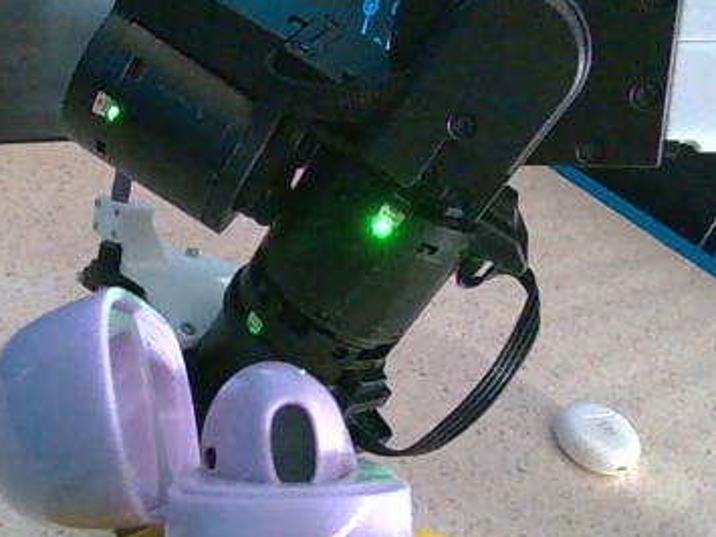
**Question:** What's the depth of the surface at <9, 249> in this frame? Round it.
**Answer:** 48 cm

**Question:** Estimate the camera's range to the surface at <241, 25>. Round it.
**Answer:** 21 cm

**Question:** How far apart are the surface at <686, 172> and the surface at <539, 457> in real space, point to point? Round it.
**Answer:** 48 cm

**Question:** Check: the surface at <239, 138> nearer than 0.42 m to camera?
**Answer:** yes

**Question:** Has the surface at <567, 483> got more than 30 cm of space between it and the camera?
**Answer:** yes

